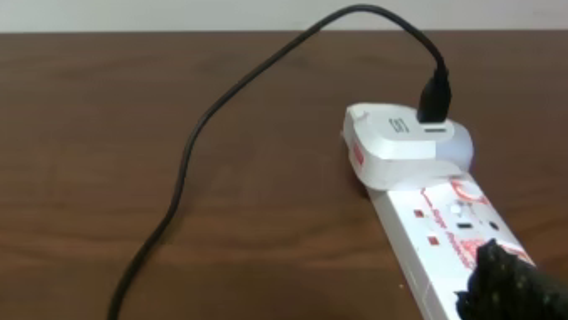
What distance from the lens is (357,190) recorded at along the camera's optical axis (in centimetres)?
39.3

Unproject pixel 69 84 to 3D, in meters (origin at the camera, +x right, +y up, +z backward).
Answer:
(-0.199, 0.070, -0.478)

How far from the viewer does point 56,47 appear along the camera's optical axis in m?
0.54

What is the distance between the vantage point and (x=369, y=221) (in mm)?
367

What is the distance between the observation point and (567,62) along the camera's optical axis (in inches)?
23.28

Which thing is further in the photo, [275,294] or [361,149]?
[361,149]

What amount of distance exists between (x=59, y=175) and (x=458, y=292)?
26.2 cm

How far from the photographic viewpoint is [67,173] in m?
0.38

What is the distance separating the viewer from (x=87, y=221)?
1.111 feet

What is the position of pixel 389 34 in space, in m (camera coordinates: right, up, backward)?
(0.113, 0.139, -0.622)

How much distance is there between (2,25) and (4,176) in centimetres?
27.3

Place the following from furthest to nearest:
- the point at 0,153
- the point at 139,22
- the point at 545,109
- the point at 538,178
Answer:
the point at 139,22, the point at 545,109, the point at 538,178, the point at 0,153

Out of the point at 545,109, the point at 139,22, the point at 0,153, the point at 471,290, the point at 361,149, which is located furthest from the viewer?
the point at 139,22

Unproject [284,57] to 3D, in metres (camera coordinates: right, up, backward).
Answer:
(-0.001, 0.104, -0.555)

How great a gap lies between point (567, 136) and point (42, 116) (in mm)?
423

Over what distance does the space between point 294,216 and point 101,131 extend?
173mm

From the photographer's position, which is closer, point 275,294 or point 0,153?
point 275,294

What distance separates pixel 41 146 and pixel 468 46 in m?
0.45

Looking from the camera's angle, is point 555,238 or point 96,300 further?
point 555,238

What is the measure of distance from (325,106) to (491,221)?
18.3cm

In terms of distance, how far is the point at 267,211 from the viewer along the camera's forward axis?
0.36m

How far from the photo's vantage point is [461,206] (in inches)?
13.66

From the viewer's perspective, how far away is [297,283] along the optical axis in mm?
318
